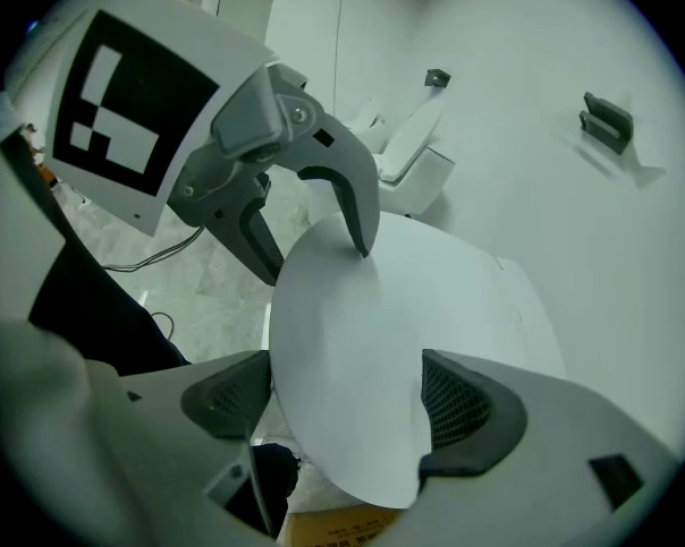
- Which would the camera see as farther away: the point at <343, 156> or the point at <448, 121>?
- the point at <448, 121>
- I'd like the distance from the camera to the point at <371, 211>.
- about 11.9 cm
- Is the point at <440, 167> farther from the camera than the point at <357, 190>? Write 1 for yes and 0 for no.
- 1
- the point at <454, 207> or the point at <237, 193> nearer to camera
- the point at <237, 193>
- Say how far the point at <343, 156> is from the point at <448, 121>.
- about 124.9 cm
